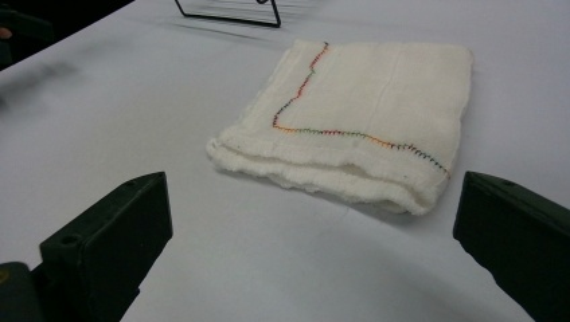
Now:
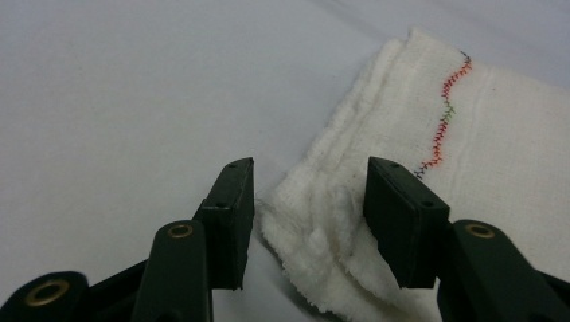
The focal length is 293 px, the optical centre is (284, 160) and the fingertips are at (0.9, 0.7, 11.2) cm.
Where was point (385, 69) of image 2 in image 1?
[280, 65]
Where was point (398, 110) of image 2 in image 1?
[283, 81]
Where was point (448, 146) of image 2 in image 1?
[306, 88]
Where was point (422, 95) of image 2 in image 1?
[298, 70]
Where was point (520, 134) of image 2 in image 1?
[350, 71]
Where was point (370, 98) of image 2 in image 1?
[270, 80]
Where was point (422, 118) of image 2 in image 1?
[295, 80]
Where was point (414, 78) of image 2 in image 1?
[295, 64]
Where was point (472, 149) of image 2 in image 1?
[319, 86]
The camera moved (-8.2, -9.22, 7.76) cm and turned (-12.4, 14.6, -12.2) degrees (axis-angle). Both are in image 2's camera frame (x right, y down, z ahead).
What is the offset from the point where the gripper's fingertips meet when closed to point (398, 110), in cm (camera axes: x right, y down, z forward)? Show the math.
Match in image 1: (283, 81)
Lens distortion: small
With the camera's turn undone = (283, 81) rotated by (12.4, -14.6, 12.2) degrees = (230, -2)
Shift in x = 230 - 398 = -168 px
Pixels from centre = 230 - 284 = -54 px
Depth = (focal length * move right - pixels from centre * move ahead) / shift = (293 * (-8.2) - (-54) * 7.76) / (-168) = (-2402.6 - (-419.04)) / (-168) = -1983.56 / (-168) = 11.8 cm
Right of the camera = (x - centre x) * depth / focal length = (398 - 284) * 11.8 / 293 = 4.6 cm
Down from the camera = (y - centre y) * depth / focal length = (110 - 160) * 11.8 / 293 = -2.0 cm
Offset = (right, down, depth) - fingertips = (4.6, -2.0, 11.8) - (0.9, 0.7, 11.2) = (3.7, -2.7, 0.6) cm
Between the fingers? no
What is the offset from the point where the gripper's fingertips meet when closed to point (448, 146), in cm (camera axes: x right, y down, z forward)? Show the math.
Match in image 1: (306, 88)
Lens distortion: small
With the camera's turn undone = (306, 88) rotated by (12.4, -14.6, 12.2) degrees = (253, 14)
Shift in x = 253 - 448 = -195 px
Pixels from centre = 253 - 284 = -31 px
Depth = (focal length * move right - pixels from centre * move ahead) / shift = (293 * (-8.2) - (-31) * 7.76) / (-195) = (-2402.6 - (-240.56)) / (-195) = -2162.04 / (-195) = 11.1 cm
Right of the camera = (x - centre x) * depth / focal length = (448 - 284) * 11.1 / 293 = 6.2 cm
Down from the camera = (y - centre y) * depth / focal length = (146 - 160) * 11.1 / 293 = -0.5 cm
Offset = (right, down, depth) - fingertips = (6.2, -0.5, 11.1) - (0.9, 0.7, 11.2) = (5.3, -1.2, -0.1) cm
Between the fingers? no
